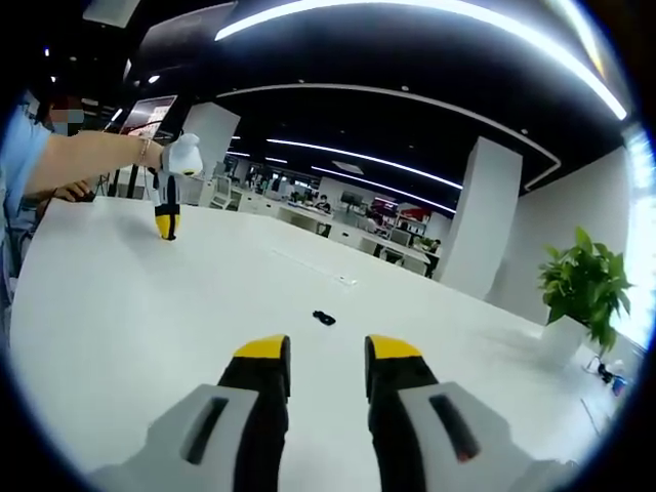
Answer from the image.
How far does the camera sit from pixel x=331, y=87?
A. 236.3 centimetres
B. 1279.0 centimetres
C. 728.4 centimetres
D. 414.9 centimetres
A
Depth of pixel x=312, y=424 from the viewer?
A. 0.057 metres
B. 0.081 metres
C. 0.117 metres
C
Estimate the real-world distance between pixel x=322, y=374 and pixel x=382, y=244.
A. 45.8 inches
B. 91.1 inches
B
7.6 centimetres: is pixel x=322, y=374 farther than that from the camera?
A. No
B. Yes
B
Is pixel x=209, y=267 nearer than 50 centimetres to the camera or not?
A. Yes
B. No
A
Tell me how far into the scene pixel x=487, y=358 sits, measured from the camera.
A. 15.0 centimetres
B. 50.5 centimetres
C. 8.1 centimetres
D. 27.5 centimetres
D
